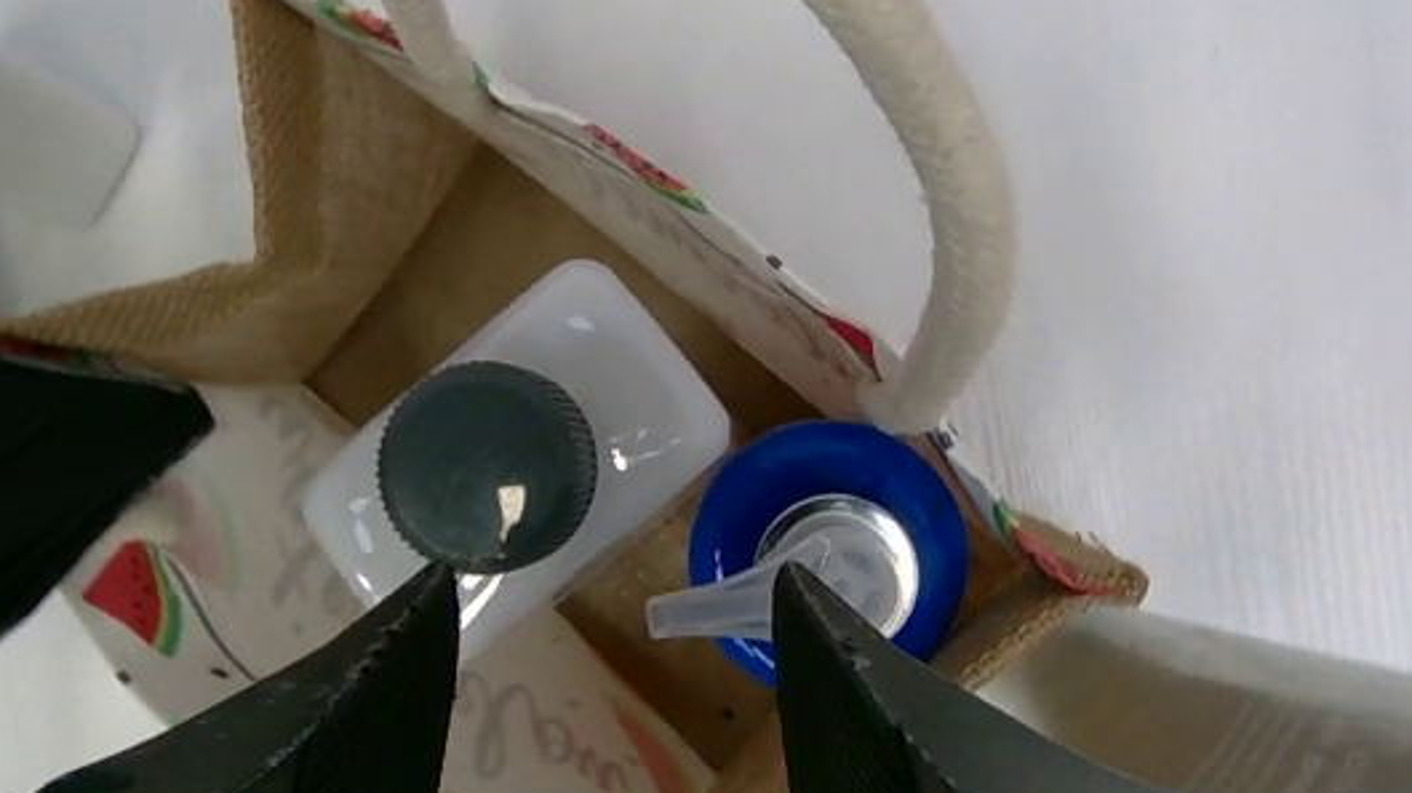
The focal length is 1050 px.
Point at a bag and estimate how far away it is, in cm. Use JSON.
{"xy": [420, 190], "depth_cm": 30.6}
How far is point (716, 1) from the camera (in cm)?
34.7
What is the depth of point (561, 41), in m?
0.353
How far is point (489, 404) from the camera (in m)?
0.171
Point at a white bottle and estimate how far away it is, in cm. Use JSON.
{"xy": [569, 423], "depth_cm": 17.1}
